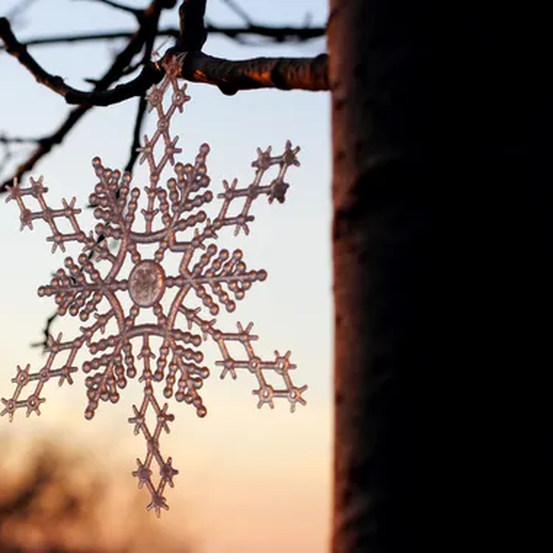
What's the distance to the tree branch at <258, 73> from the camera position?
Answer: Around 50.9 centimetres.
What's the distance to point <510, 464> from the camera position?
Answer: Around 39.1 centimetres.
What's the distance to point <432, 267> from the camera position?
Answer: Around 40.0 centimetres.
